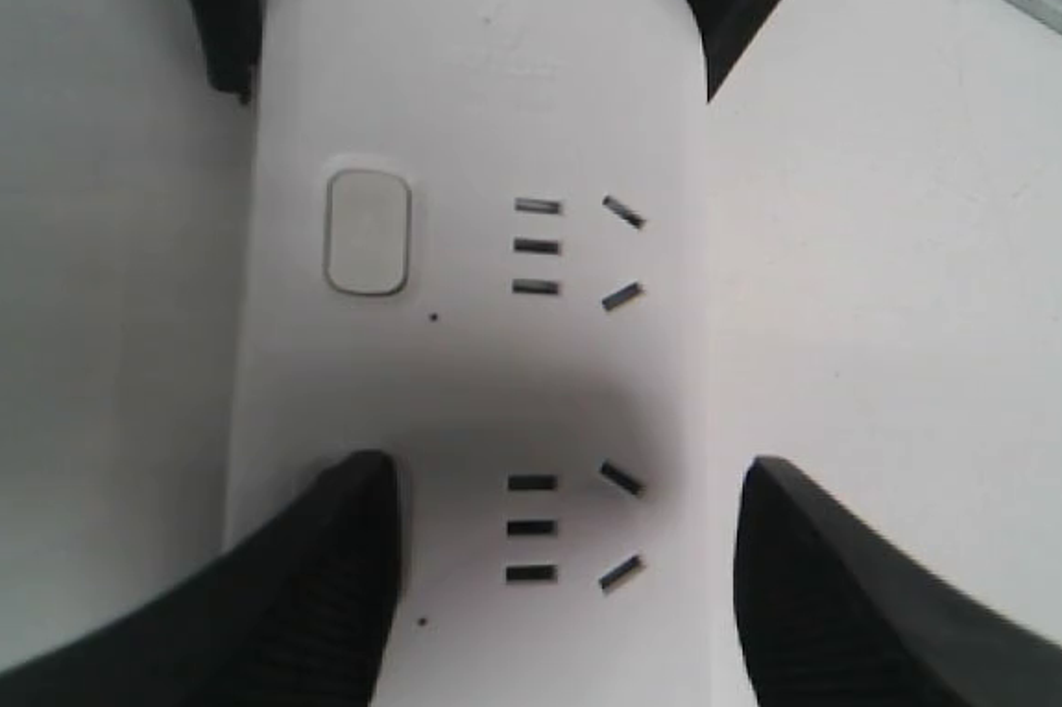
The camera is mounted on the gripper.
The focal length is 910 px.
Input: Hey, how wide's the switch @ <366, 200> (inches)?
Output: 0.4
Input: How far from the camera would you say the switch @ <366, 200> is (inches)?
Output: 5.1
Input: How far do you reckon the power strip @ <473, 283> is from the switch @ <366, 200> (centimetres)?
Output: 1.9
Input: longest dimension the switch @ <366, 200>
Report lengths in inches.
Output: 0.7
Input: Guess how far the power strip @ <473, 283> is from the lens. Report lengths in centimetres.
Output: 13.3
